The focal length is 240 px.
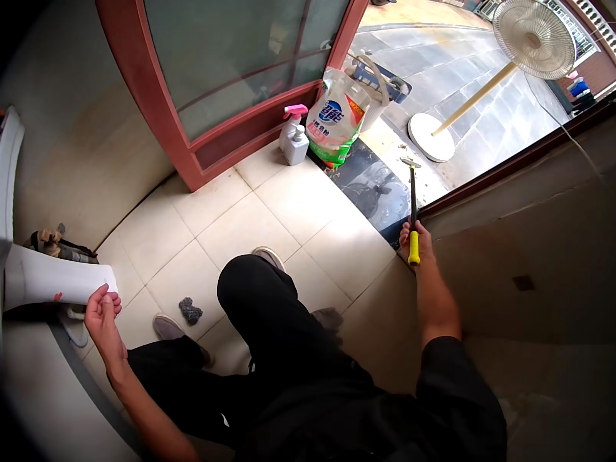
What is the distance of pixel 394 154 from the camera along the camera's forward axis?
1.110 metres

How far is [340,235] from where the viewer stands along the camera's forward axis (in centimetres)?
95.3

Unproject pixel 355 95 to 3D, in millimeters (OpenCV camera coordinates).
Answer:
(155, -469, 711)

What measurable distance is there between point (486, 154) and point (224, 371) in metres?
2.098

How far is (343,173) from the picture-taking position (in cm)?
103.0

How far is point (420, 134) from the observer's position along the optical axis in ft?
3.823

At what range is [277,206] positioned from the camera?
0.932 meters

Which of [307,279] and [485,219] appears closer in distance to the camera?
[485,219]

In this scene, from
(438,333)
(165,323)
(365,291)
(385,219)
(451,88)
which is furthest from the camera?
(451,88)

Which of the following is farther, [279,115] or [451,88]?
[451,88]

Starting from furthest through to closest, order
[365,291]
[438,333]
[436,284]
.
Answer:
[365,291], [436,284], [438,333]

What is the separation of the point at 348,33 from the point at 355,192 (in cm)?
66.5

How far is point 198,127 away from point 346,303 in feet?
2.667

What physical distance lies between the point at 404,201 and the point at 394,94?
497 millimetres

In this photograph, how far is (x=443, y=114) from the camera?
51.11 inches

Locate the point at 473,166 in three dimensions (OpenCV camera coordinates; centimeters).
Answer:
(112.3, -45.3, 128.7)

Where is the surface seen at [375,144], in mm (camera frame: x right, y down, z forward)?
(333, -439, 1104)

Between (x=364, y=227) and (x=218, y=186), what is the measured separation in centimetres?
63.2

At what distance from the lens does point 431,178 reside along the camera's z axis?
3.647ft

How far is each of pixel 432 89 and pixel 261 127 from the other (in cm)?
142.6

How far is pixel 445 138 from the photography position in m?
1.209

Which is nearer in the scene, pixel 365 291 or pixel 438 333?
pixel 438 333

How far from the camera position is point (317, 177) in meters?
1.002
